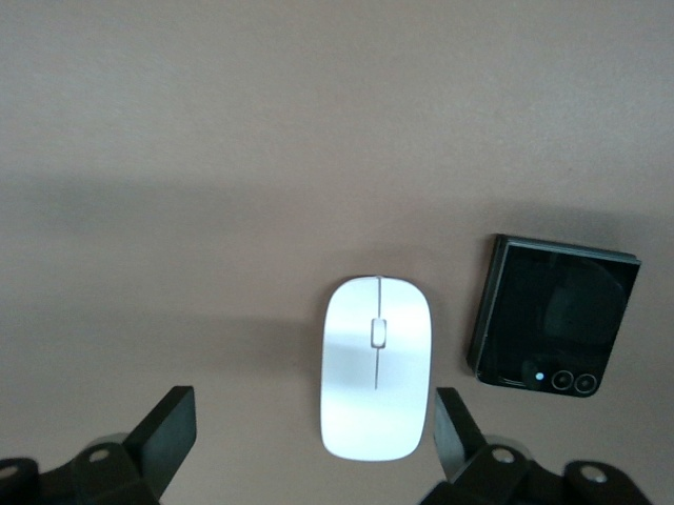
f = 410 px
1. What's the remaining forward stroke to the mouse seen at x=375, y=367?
I'd say 45 millimeters.
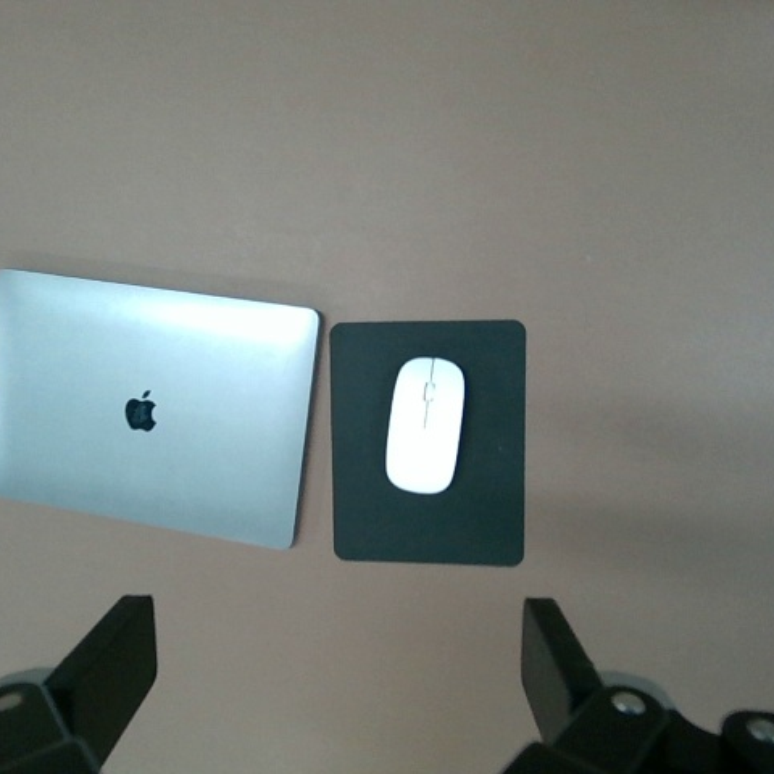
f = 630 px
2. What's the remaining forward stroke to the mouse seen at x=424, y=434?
I'd say 357 millimeters.
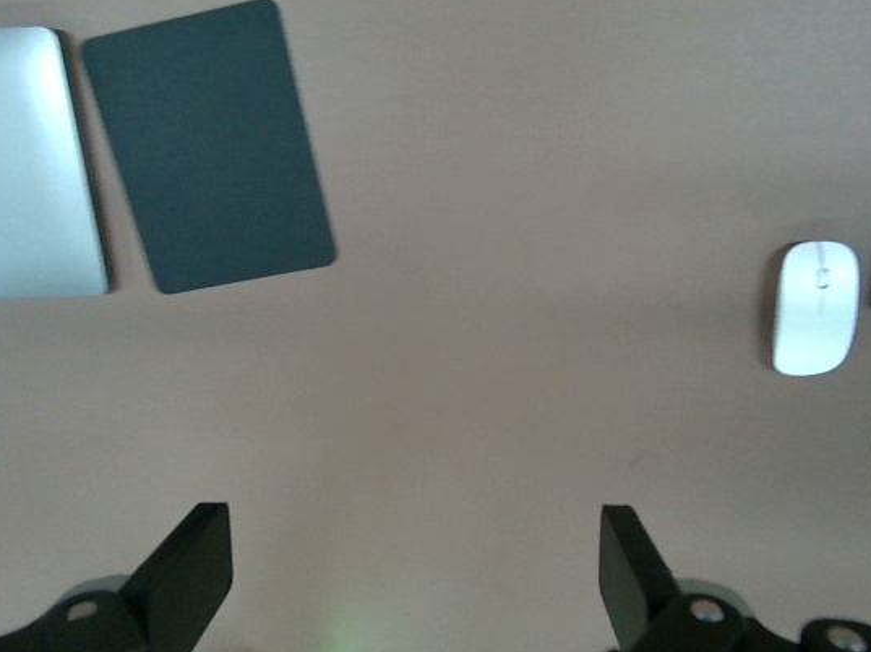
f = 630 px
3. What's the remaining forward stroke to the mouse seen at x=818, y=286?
I'd say 323 millimeters.
